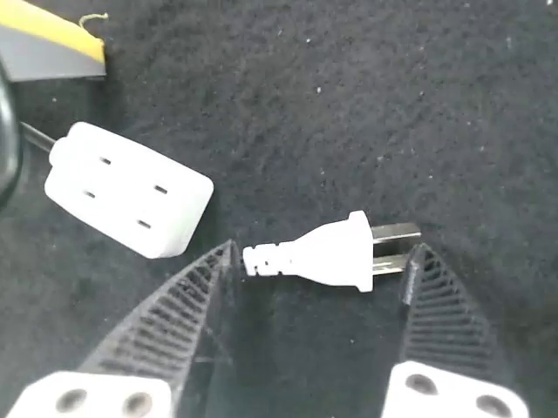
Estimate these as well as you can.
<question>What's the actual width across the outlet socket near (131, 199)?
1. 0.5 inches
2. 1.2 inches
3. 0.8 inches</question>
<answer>2</answer>
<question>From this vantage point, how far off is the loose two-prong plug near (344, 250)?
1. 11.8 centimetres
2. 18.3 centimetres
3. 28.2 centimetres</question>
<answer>1</answer>
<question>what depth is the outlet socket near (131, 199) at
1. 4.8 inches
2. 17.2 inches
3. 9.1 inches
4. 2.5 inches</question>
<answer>1</answer>
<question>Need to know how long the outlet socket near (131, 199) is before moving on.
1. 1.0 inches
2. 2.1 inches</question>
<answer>2</answer>
